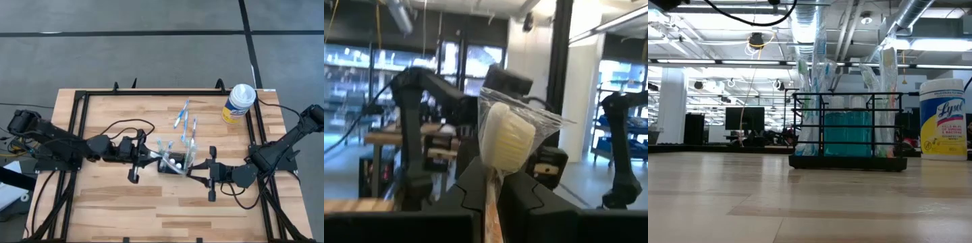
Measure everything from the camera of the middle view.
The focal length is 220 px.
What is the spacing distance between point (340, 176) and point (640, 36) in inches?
244.99

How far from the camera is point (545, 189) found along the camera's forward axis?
0.071m

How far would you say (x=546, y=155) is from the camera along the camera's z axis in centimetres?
28.5

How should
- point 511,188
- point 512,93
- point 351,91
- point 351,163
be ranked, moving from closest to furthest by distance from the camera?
point 511,188 → point 512,93 → point 351,163 → point 351,91

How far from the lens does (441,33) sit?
14.271 ft

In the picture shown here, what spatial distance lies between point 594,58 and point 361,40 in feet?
14.367

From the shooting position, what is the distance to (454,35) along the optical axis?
14.426 ft

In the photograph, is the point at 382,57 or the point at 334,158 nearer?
the point at 334,158

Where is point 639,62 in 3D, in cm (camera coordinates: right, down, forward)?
(331.4, -127.9, 495.1)

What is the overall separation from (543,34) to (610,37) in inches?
58.98

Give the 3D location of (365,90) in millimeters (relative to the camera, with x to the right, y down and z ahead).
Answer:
(-2322, -608, 4064)

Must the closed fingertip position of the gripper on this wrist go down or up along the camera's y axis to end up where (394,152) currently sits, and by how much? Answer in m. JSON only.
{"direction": "down", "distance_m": 0.352}

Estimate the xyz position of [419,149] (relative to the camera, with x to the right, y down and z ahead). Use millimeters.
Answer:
(-175, 74, 563)

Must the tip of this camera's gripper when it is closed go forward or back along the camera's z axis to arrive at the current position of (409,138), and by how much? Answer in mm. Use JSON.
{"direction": "forward", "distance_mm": 438}

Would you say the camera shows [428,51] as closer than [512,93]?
No

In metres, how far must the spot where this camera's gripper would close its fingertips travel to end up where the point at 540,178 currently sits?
0.205

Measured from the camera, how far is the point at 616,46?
4.866m

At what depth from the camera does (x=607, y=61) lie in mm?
4863

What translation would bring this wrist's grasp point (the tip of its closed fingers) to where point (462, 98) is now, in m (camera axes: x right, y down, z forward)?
(-0.043, -0.059, 0.267)

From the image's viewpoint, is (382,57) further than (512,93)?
Yes

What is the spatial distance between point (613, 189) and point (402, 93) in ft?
2.187

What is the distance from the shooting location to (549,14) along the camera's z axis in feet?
14.196

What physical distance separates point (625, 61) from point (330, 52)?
19.799 feet

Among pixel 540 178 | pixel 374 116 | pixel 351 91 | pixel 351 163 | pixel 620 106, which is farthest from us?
pixel 351 91

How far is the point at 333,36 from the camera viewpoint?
3885 mm

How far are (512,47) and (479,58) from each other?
693 millimetres

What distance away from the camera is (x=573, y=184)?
133.34 inches
